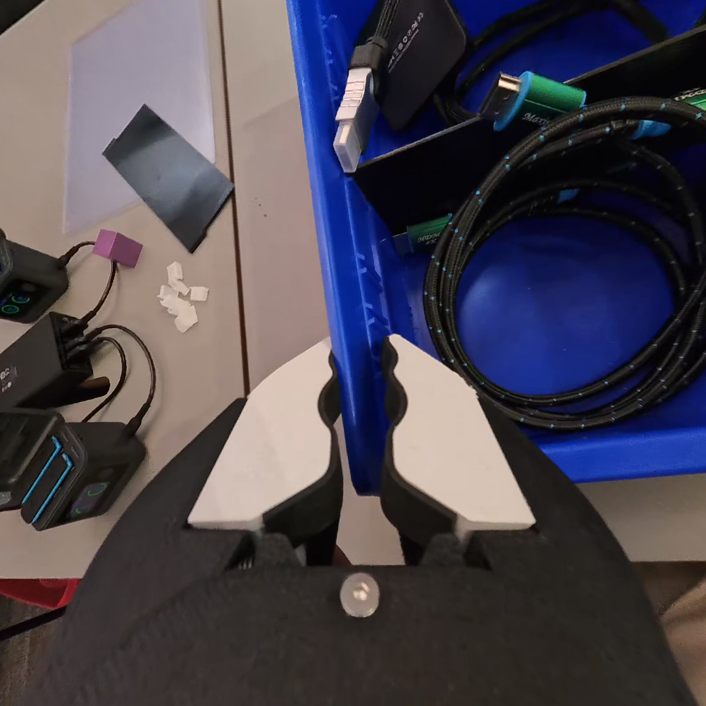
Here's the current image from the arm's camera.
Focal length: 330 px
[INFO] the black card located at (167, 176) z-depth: 341 mm
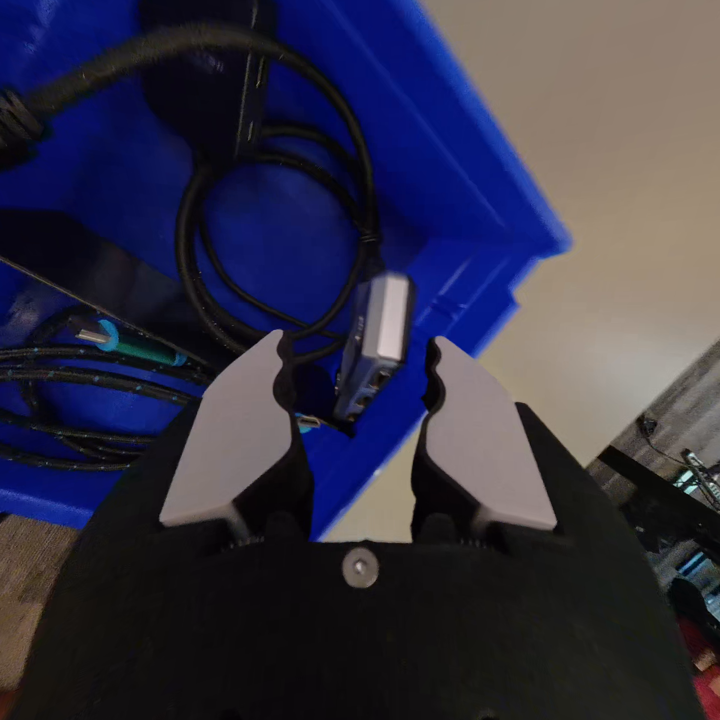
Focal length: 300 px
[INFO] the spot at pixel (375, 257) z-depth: 188 mm
